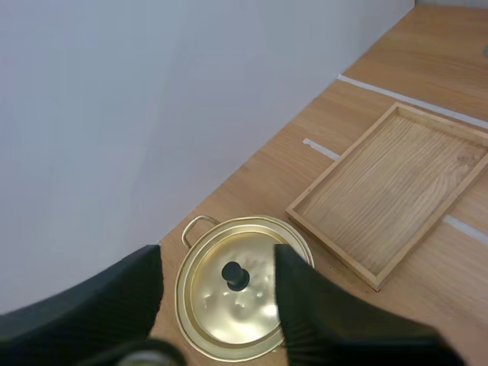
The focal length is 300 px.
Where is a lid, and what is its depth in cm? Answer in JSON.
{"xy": [245, 311], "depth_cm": 32.3}
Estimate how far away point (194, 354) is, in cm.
39.0
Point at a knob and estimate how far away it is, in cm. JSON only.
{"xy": [235, 274], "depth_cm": 32.5}
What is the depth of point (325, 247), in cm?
39.8
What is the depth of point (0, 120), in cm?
29.1
